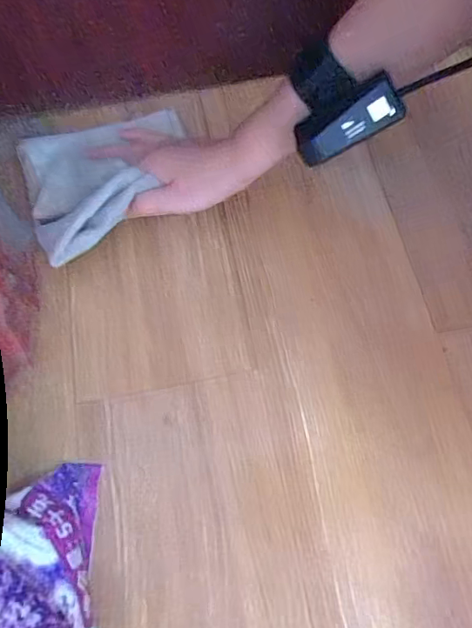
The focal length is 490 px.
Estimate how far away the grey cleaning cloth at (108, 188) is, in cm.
42.6
